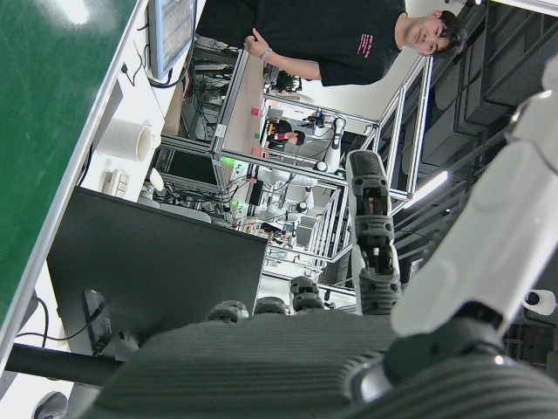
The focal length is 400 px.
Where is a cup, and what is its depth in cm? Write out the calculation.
Pixel: (126, 140)
Edges: (121, 157), (129, 122)
Apparent size = √((129 - 121)² + (157 - 122)²) = 36 px
Real size ≈ 7.9 cm
Depth = focal length × real size / apparent size = 400 × 7.9 / 36 = 87.8 cm
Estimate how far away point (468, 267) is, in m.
0.096
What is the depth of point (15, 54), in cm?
18.8
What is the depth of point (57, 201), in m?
0.253
